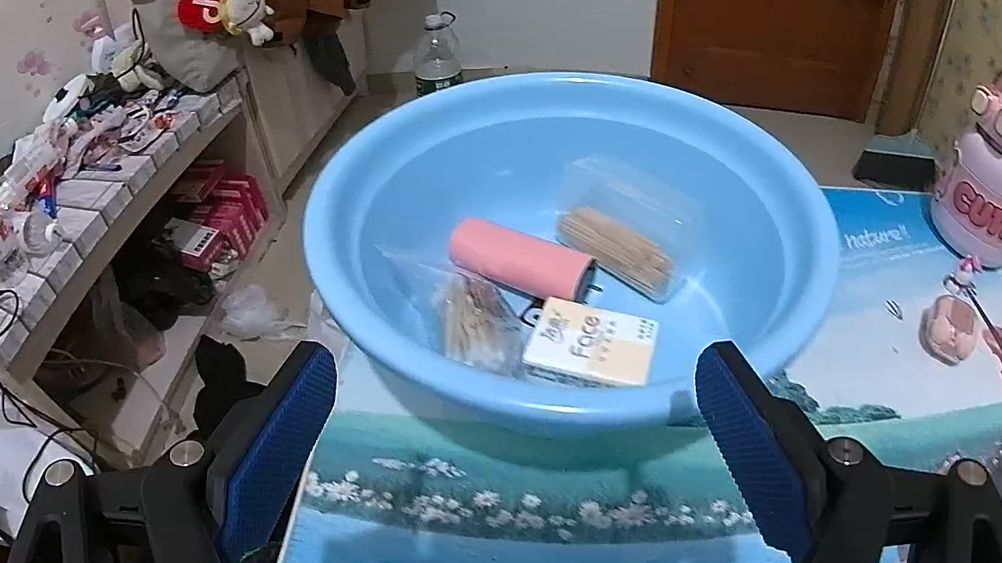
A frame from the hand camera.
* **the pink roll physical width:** 3 centimetres.
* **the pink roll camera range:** 29 centimetres.
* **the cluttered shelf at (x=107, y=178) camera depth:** 65 centimetres.
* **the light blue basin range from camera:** 25 centimetres.
